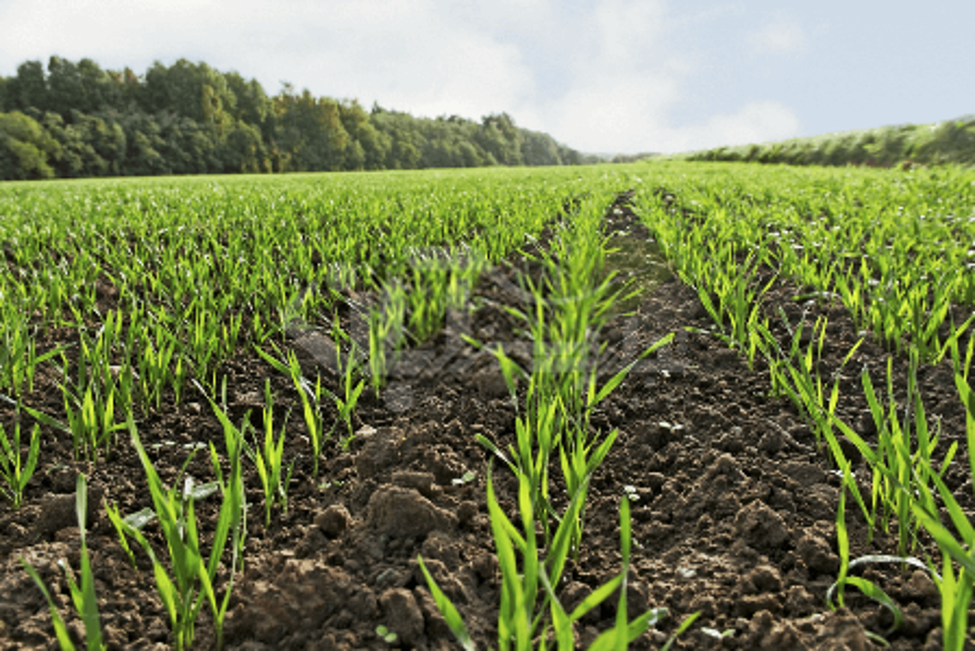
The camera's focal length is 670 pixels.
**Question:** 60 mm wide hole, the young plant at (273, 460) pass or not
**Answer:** yes

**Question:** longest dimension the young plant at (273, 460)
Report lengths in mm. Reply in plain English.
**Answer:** Measured end to end, the young plant at (273, 460) is approximately 100 mm.

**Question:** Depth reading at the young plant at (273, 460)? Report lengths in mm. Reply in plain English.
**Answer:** The range from the camera to the young plant at (273, 460) is 452 mm.

